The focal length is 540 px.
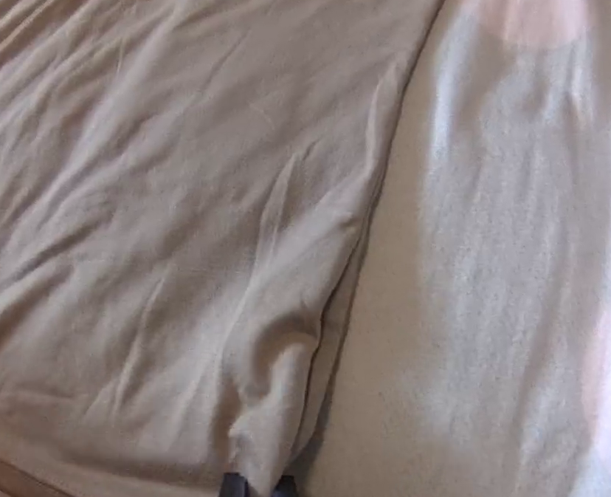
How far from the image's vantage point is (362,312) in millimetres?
171

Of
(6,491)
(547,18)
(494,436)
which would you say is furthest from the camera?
(547,18)

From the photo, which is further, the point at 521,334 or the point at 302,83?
the point at 302,83

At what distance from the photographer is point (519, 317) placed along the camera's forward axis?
0.526 feet

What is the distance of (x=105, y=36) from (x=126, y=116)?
0.062m

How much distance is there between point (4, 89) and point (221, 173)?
15.2 centimetres

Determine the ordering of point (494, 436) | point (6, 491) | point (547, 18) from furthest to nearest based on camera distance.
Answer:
point (547, 18) → point (6, 491) → point (494, 436)

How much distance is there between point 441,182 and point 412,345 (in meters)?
0.057

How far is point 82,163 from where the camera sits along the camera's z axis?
0.219 metres

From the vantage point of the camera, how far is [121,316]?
0.187 metres

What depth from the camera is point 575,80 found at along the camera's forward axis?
0.191 m

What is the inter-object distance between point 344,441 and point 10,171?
191 mm

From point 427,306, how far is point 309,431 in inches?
2.08

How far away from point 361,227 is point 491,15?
0.116 m

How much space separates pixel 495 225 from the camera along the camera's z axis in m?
0.174

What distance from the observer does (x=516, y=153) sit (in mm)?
183

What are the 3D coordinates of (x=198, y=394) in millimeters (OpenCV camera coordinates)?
(-34, 47, 170)

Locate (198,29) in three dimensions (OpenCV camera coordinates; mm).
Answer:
(-47, -102, 236)

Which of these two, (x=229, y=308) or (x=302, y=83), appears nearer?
(x=229, y=308)

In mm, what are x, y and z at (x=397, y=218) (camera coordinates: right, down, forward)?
(30, -10, 181)

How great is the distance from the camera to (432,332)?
16.4 centimetres

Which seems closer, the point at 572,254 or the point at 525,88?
the point at 572,254

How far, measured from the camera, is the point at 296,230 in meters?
0.186
